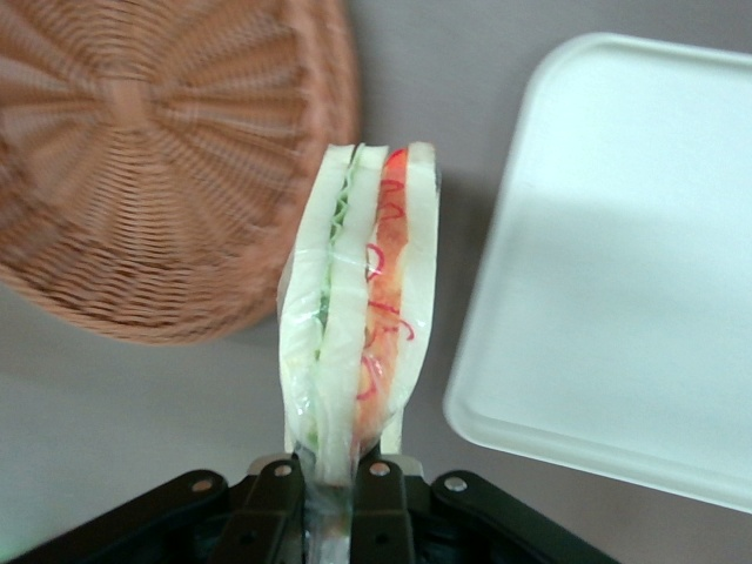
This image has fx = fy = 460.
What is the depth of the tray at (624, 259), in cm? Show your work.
Actual size ≈ 27.2 cm
Opposite edges: (593, 473), (700, 49)
Size in pixels = √((700 - 593)² + (473 - 49)²) = 437 px
Depth = focal length × actual size / size in pixels = 460 × 27.2 / 437 = 28.6 cm
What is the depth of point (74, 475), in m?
0.444
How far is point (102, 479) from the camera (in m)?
0.439
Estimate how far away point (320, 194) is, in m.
0.163
